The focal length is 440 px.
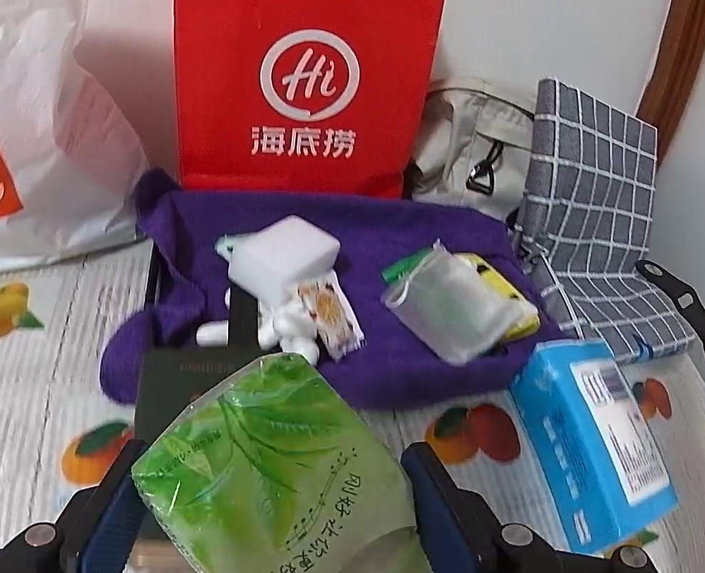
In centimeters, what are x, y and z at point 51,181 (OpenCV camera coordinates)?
(-21.4, -8.5, 25.5)

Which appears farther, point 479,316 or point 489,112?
point 489,112

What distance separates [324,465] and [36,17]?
11.92 inches

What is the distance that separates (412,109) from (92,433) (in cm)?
38.0

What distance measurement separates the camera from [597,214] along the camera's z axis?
45.5 cm

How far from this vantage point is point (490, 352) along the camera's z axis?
1.057 ft

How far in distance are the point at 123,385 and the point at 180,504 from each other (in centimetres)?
19.4

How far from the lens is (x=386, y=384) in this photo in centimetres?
28.4

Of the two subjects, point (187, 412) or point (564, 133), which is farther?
point (564, 133)

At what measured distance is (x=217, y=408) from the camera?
96 mm

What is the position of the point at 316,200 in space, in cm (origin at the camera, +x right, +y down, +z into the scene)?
(-3.4, -8.4, 41.8)

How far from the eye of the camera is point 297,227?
34.6 centimetres

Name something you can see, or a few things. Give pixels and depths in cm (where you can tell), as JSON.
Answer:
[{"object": "blue tissue box", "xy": [595, 446], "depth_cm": 24.7}, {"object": "red paper bag", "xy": [306, 72], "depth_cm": 33.7}, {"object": "white box", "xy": [285, 256], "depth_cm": 31.2}, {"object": "soft green tissue pack", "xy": [277, 552], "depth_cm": 7.8}, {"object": "mesh pouch", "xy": [447, 305]}, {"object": "fruit-print cover", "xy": [2, 411], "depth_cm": 21.8}]

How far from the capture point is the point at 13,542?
0.052m

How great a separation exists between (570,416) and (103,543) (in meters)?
0.287

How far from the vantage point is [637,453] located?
250mm

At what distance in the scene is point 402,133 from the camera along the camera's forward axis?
403 millimetres

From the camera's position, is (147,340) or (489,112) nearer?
(147,340)
